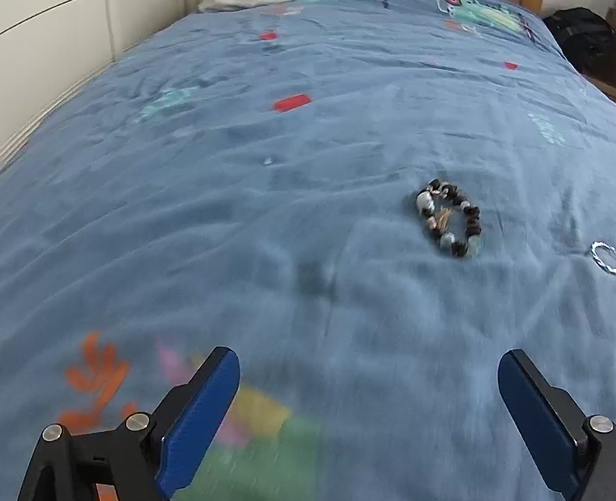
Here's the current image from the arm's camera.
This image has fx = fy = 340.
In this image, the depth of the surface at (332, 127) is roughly 13.2in.
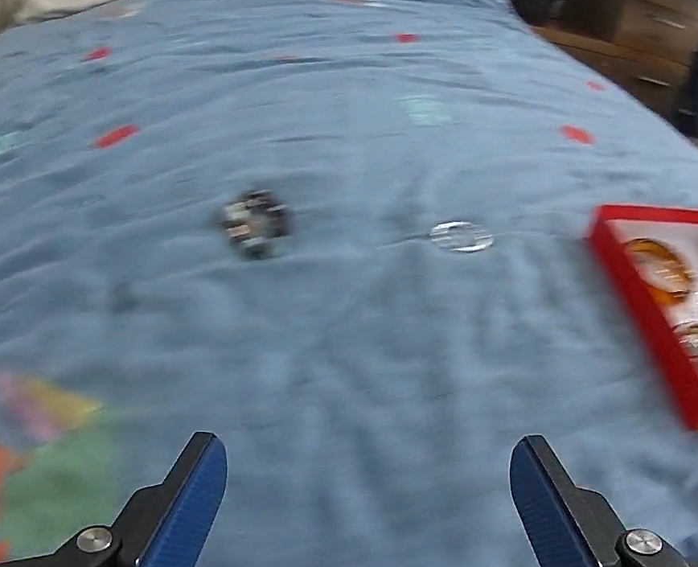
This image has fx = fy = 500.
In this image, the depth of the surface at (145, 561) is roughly 2.6in.
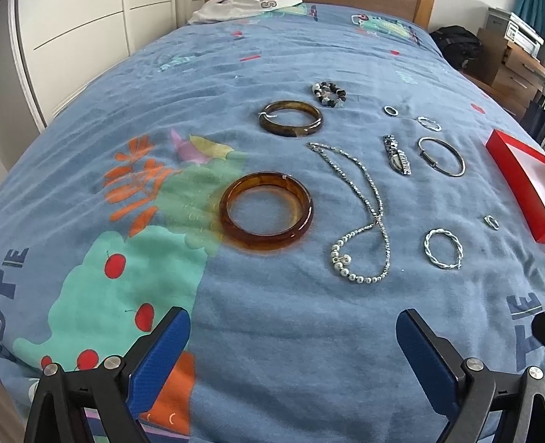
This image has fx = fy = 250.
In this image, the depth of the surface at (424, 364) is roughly 2.8in.
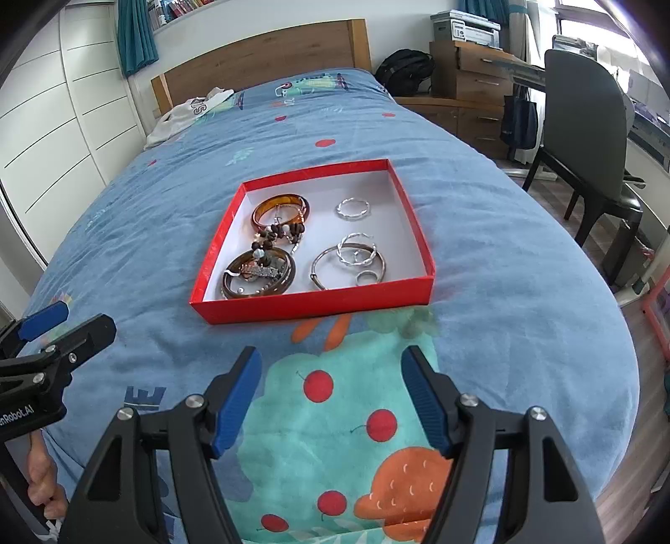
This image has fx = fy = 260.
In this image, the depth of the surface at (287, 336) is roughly 7.9in.
